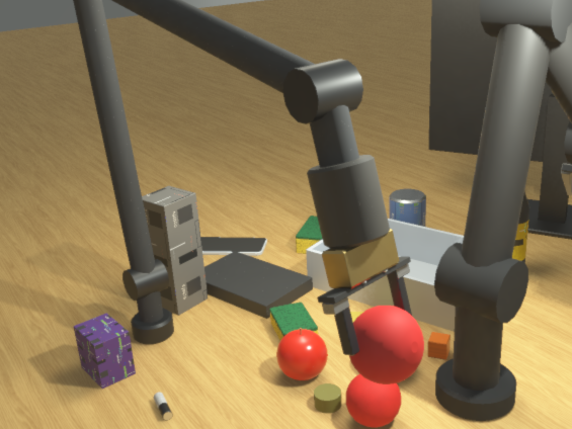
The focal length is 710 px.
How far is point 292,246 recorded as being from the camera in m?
1.482

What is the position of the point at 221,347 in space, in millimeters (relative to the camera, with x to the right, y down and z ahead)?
(-105, 216, 1146)

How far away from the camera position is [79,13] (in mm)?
1015

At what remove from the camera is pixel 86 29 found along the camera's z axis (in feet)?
3.341

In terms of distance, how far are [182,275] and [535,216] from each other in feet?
2.588

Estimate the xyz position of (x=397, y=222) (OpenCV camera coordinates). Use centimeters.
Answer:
(21.9, 1.5, 138.2)

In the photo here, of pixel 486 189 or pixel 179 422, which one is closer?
pixel 486 189

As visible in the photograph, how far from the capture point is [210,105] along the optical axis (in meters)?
2.657

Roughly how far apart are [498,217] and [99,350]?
0.596m

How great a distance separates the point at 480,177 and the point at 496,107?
0.288 feet

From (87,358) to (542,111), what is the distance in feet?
3.302

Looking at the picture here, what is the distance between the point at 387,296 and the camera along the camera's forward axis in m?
1.210

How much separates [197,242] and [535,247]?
67.8 centimetres

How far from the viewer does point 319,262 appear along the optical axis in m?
1.281

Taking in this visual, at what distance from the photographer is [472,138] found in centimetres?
154.3

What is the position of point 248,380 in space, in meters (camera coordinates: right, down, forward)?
(-0.056, 0.249, 1.059)

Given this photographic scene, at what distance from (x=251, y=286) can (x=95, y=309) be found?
11.25 inches

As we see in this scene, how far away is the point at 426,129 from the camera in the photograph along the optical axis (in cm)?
222.0

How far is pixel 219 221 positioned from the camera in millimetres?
1630
